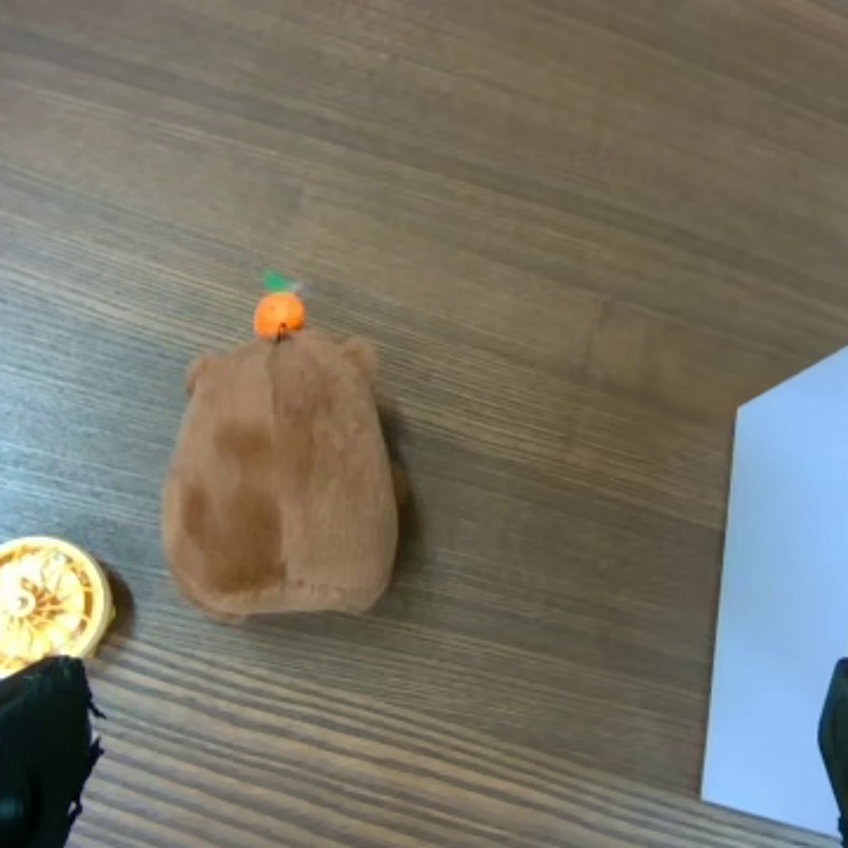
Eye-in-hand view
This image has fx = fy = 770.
Report fingertip-to-small yellow disc range. Roughly is fine.
Answer:
around 9in
Gripper needs to go left or right to reach the brown plush toy?
Answer:
left
In the approach direction, what's the distance between the fingertips and the brown plush toy? Roughly is fine.
Answer:
around 6in
